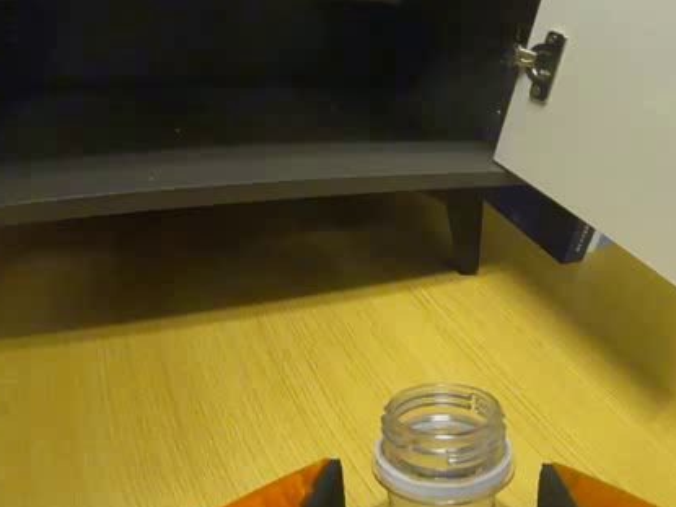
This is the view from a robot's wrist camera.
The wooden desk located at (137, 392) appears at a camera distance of 282 millimetres.
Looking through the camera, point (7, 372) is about 277 millimetres away.
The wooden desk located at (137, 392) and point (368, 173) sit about 205 millimetres from each other.
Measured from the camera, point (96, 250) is 399 millimetres away.
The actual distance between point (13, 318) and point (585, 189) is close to 395 millimetres.
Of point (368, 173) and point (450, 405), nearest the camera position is point (450, 405).
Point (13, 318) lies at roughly 319 millimetres from the camera.
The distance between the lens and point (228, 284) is 379 millimetres.
